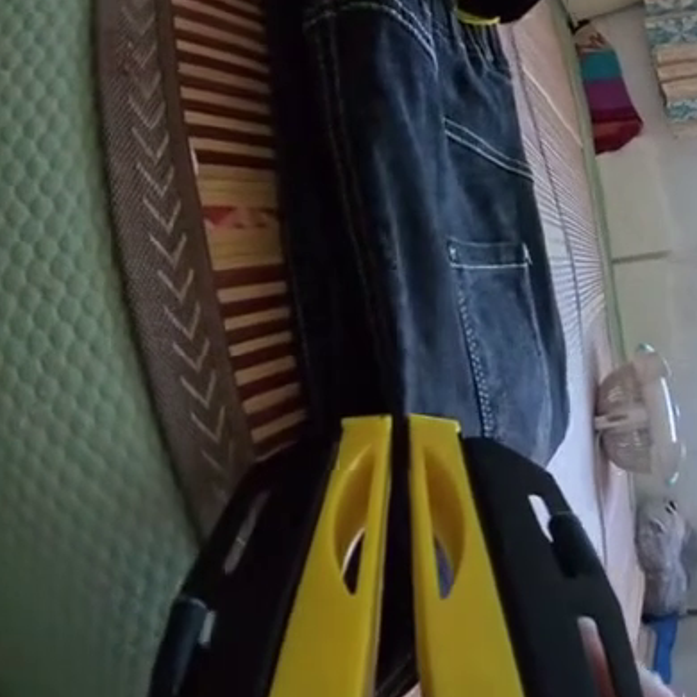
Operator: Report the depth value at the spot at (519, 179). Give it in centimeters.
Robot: 47.8
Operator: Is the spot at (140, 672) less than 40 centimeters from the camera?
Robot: yes
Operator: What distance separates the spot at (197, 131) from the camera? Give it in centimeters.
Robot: 23.4
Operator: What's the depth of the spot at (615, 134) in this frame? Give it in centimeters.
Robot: 210.7
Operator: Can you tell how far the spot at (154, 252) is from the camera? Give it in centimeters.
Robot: 21.0
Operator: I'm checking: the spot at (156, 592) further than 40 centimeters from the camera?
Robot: no
